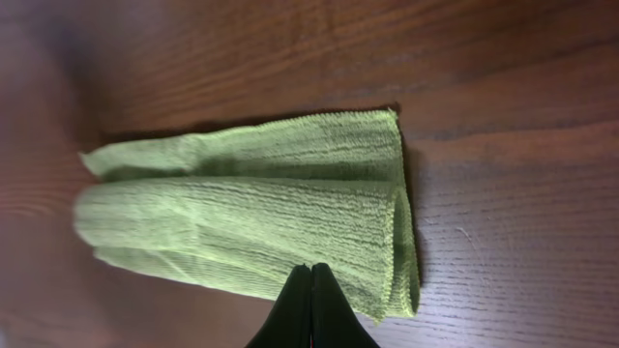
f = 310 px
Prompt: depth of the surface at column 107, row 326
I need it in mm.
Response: 418

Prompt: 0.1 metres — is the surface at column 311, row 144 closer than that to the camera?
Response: no

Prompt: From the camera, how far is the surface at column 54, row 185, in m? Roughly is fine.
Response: 0.39

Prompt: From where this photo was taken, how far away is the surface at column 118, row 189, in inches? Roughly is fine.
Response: 11

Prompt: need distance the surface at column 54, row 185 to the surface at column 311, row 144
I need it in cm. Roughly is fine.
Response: 38

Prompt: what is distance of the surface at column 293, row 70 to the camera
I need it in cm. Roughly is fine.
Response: 19

